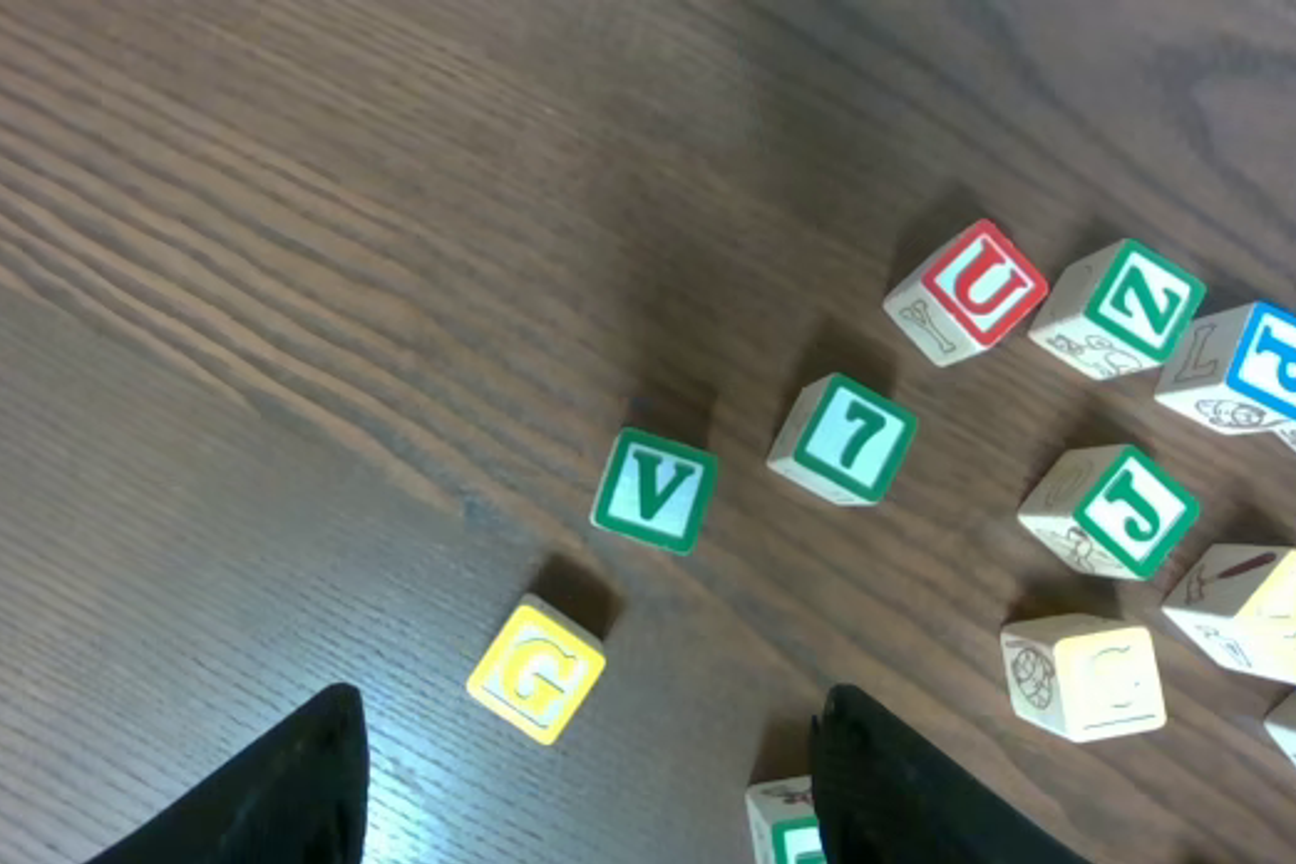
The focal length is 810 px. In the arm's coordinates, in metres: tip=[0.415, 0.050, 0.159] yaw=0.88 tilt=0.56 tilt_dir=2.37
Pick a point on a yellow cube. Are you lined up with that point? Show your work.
Yellow cube: at (542, 666)
Spot straight below the gripper: (554, 615)
Error right in the picture ≈ -0.003 m
Error up in the picture ≈ -0.014 m
Picture right, in the arm's axes = (cos(yaw), sin(yaw)) = (cos(0.88), sin(0.88)) = (0.637, 0.771)
Picture up, in the arm's axes = (-sin(yaw), cos(yaw)) = (-0.771, 0.637)
Move = error right × picture right + error up × picture up = -0.003 × (0.637, 0.771) + (-0.014) × (-0.771, 0.637) = (0.009, -0.011) m
New position = tip + move = (0.415, 0.050) + (0.009, -0.011) = (0.424, 0.039) m
Length of the move = √(0.009² + (-0.011)²) = 0.014 m
Lined up (within 0.02 m)? 0.014 < 0.02, so yes
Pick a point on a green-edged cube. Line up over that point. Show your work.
Green-edged cube: at (659, 482)
Spot straight below the gripper: (554, 615)
Error right in the picture ≈ 0.030 m
Error up in the picture ≈ 0.038 m
Picture right, in the arm's axes = (cos(yaw), sin(yaw)) = (cos(0.88), sin(0.88)) = (0.637, 0.771)
Picture up, in the arm's axes = (-sin(yaw), cos(yaw)) = (-0.771, 0.637)
Move = error right × picture right + error up × picture up = 0.030 × (0.637, 0.771) + 0.038 × (-0.771, 0.637) = (-0.010, 0.047) m
New position = tip + move = (0.415, 0.050) + (-0.010, 0.047) = (0.405, 0.097) m
Length of the move = √((-0.010)² + 0.047²) = 0.048 m
Lined up before moving (within 0.02 m)? 0.048 ≥ 0.02, so no
